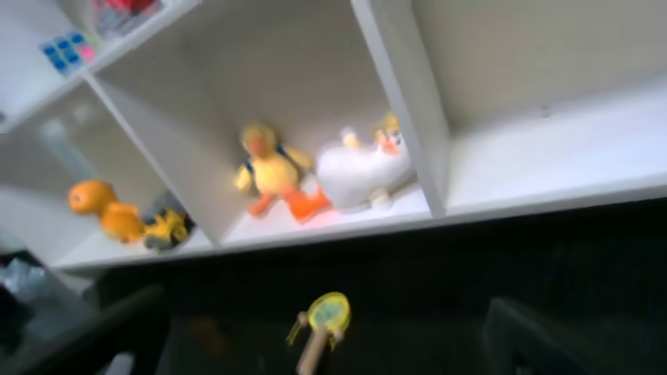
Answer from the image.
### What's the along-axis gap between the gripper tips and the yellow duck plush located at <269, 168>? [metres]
0.381m

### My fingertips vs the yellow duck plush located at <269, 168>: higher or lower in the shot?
lower

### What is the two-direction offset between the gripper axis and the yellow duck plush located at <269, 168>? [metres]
0.099m left / 0.135m down

